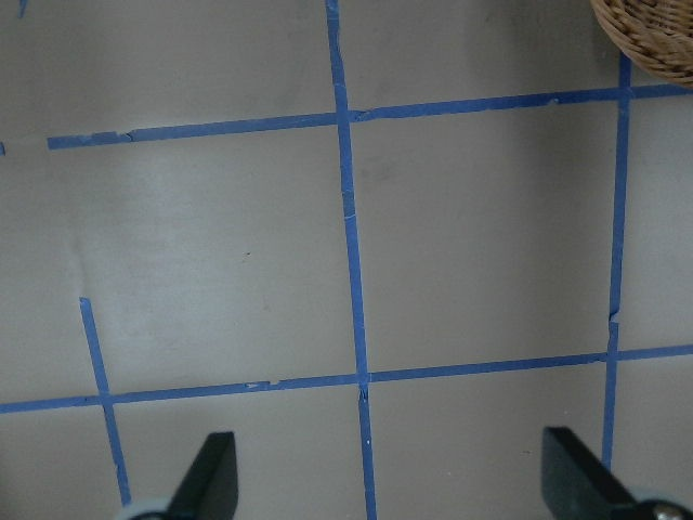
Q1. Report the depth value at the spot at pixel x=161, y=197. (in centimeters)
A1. 43.0 centimeters

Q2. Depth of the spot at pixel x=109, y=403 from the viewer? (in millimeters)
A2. 476 millimeters

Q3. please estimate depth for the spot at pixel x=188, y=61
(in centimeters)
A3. 40.5 centimeters

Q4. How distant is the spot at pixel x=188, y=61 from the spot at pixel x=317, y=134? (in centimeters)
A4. 11.9 centimeters

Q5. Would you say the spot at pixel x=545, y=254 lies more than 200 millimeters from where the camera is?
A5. yes

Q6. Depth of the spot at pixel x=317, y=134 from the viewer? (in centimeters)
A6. 42.0 centimeters

